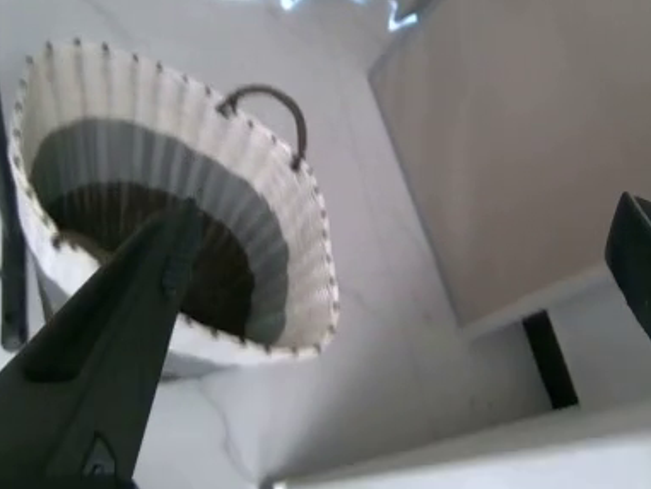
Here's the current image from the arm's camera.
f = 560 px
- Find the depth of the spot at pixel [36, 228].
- approx. 0.647 meters
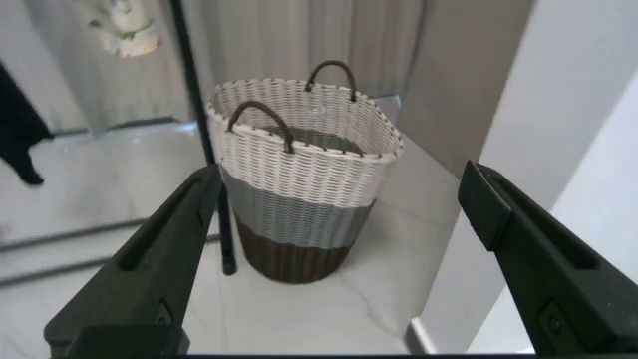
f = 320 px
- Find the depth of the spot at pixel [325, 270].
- approx. 0.861 meters
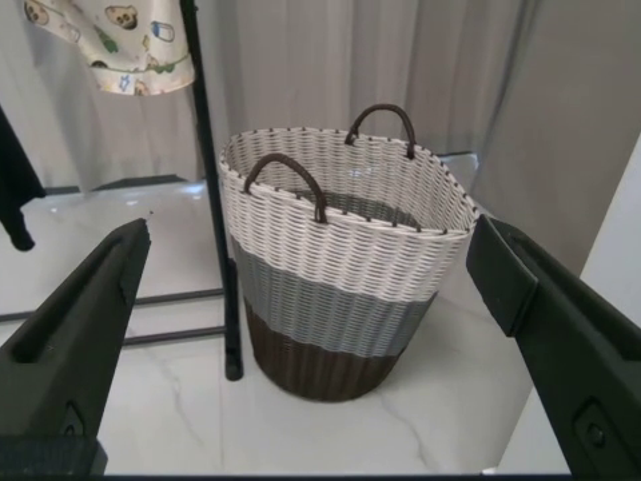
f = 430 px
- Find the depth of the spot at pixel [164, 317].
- approx. 1.077 meters
